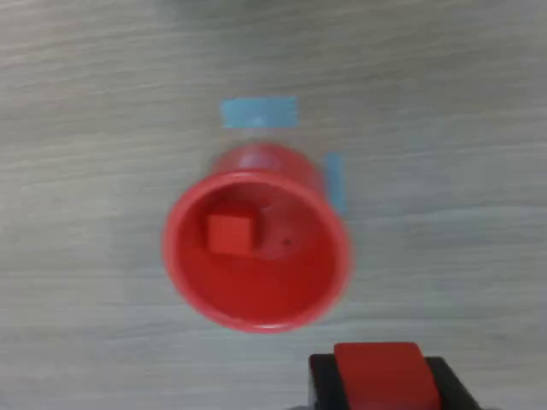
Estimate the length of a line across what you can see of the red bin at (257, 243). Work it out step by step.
Real size: about 9.3 cm
Edges: (199, 181), (326, 309)
Size in the image = sqrt((326 - 199)^2 + (309 - 181)^2) = 180 px
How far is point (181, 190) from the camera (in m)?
0.332
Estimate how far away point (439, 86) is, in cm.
29.5
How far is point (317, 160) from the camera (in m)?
0.317
